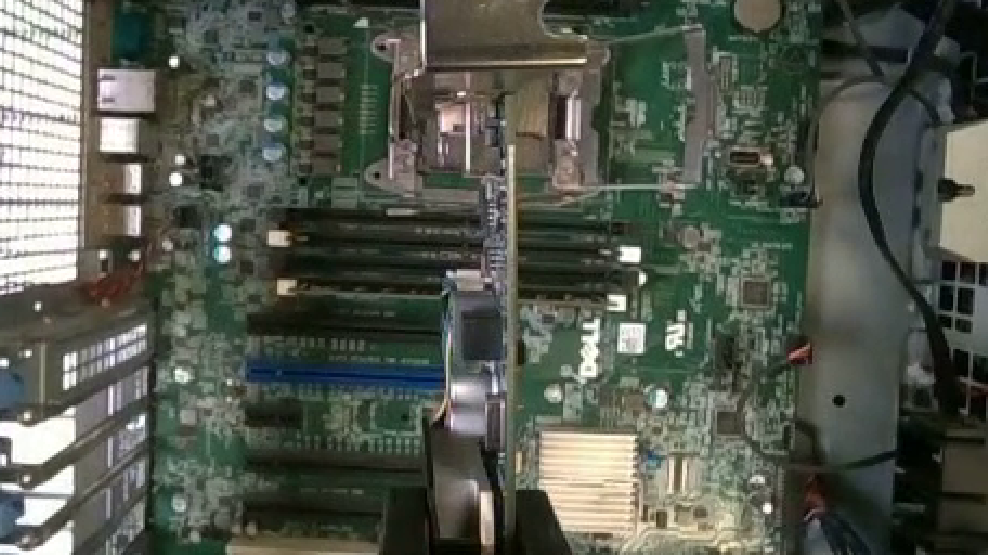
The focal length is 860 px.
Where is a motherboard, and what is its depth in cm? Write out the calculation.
Position in the image: (321, 172)
Opposite edges: (158, 240), (806, 257)
Size in the image = sqrt((806 - 158)^2 + (257 - 240)^2) = 648 px
True size: about 28.1 cm
Depth = focal length * true size / size in the image = 860 * 28.1 / 648 = 37.3 cm
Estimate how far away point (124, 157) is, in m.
0.355
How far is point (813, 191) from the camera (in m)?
0.346
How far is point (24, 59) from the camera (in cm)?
28.3
